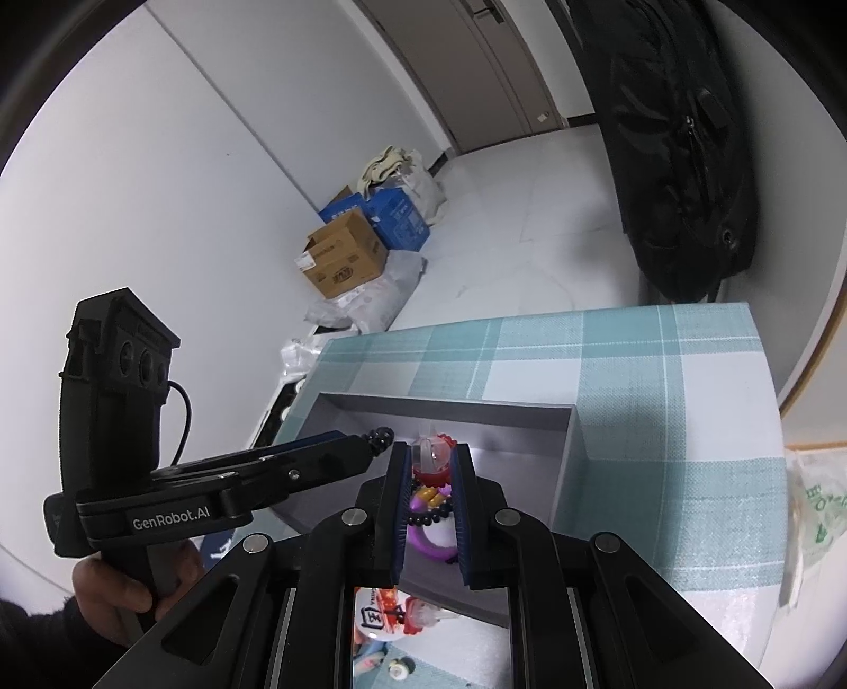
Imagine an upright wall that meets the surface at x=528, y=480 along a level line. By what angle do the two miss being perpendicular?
Around 3°

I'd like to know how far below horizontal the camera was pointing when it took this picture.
Around 37°

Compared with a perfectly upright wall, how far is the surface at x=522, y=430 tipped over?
Around 2°

